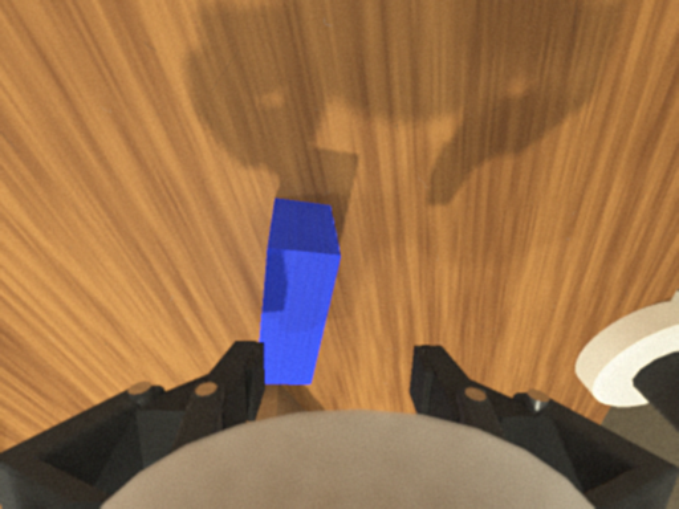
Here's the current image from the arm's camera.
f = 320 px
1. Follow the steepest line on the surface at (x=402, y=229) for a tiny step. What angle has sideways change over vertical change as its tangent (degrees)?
90
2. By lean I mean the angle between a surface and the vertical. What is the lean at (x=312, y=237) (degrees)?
0
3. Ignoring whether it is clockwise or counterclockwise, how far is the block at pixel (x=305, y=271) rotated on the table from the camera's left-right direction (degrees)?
79
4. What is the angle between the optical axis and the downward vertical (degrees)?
34
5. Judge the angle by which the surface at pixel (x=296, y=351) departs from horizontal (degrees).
0
